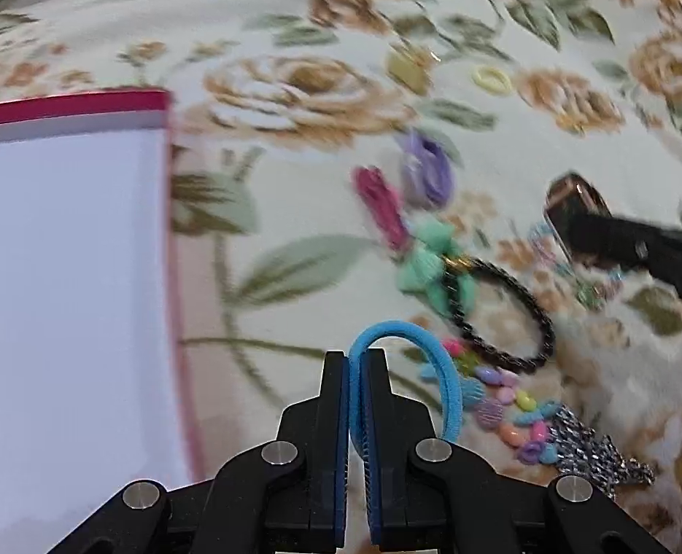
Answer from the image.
the camera and the surface at (249, 486) more than 0.13 meters apart?
A: Yes
B: No

B: No

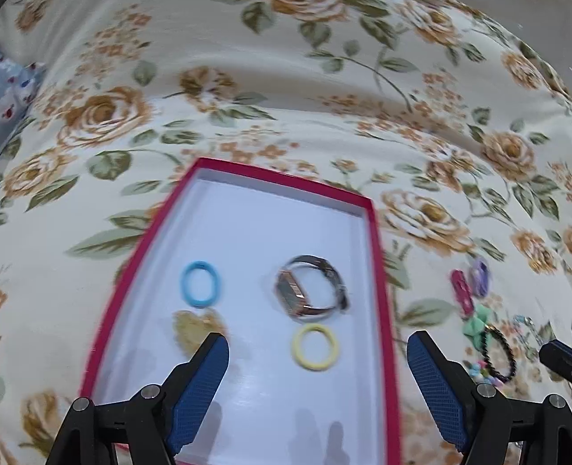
the camera and the surface at (546, 266) more than 0.2 meters apart?
A: Yes
B: No

A: Yes

